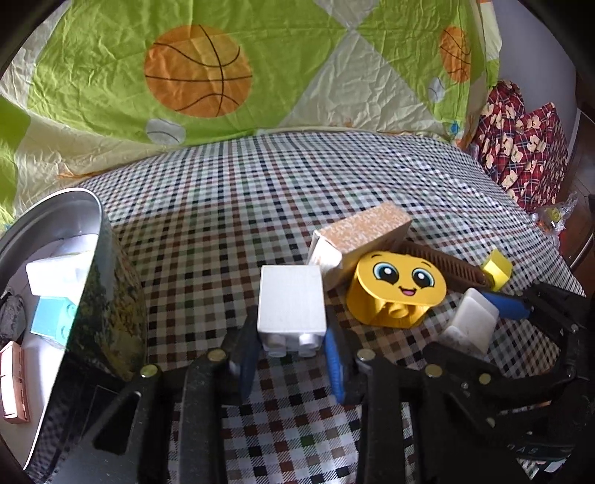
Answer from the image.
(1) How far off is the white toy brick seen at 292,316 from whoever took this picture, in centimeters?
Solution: about 10.2 centimeters
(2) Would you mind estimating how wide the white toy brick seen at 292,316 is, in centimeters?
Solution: about 3.1 centimeters
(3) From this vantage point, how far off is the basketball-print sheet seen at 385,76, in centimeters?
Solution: about 29.8 centimeters
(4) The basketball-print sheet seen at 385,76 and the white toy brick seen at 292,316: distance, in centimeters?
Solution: about 44.4 centimeters
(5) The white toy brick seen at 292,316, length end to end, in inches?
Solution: about 1.8 inches
